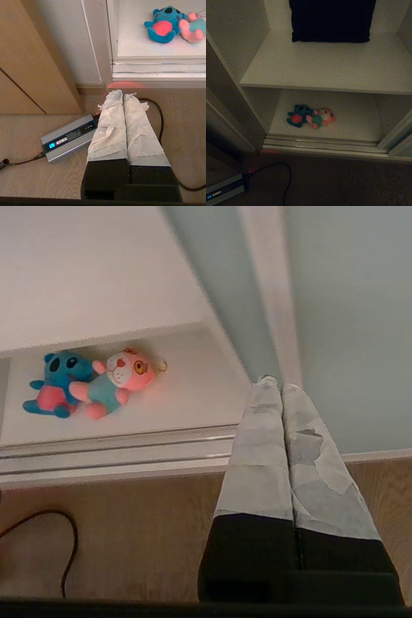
In this picture, how far from the camera is the spot at (53, 256)?
0.507 m
If you stretched a string from the spot at (34, 505) straight to the spot at (53, 256), how long would it be?
0.748 m
Which has more distance from the camera: the spot at (397, 472) or the spot at (23, 391)?
the spot at (23, 391)
What depth would a depth sensor at the camera report for the spot at (1, 468)?
1.011 m
Taking depth into account, what's the distance between the spot at (1, 468) and the spot at (381, 493)?
0.964 m
Camera distance of the spot at (382, 463)?
0.844 m
